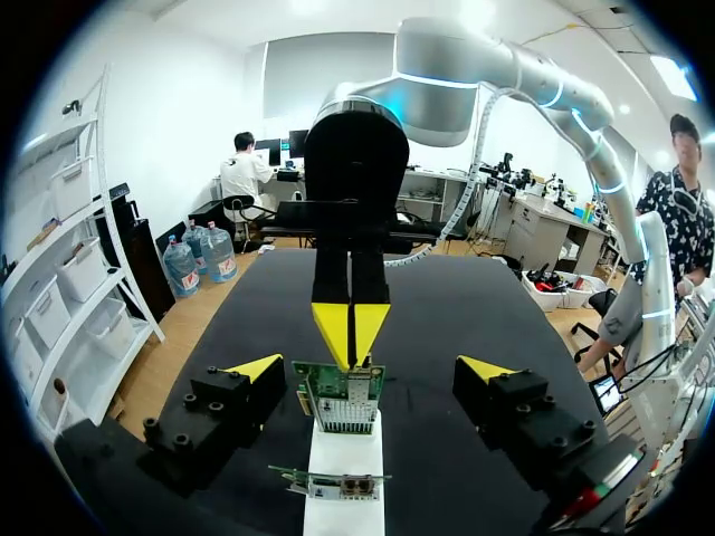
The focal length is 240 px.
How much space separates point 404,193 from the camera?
2571 mm

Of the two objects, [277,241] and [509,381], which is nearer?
[509,381]

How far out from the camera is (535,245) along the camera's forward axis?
153.2cm

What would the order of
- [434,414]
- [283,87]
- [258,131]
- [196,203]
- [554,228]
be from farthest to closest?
[258,131] > [283,87] > [196,203] > [554,228] > [434,414]

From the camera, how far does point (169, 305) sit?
51.70 inches

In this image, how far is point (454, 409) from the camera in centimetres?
26.0

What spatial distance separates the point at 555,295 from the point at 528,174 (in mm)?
1065

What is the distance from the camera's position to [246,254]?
211.5 centimetres

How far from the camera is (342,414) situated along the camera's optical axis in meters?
0.185

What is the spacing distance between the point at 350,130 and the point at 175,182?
7.985 feet

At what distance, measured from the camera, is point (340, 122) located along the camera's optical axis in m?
0.115

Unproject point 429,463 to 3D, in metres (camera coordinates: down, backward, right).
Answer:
(0.219, -0.196, 0.070)

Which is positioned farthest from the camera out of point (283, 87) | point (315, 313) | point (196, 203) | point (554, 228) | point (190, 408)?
point (283, 87)

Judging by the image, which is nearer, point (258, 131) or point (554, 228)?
point (554, 228)

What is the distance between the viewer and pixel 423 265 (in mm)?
572

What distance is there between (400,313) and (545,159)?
3388 millimetres

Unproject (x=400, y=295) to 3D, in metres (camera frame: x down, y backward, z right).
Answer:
(0.044, -0.467, 0.064)

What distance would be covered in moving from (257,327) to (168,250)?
167.7 centimetres

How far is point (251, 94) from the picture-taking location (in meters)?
2.138

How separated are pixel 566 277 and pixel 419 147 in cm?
214.5

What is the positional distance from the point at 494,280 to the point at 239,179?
214.2 cm

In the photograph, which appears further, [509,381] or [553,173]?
[553,173]

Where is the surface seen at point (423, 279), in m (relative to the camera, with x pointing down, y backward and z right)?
(0.015, -0.518, 0.125)
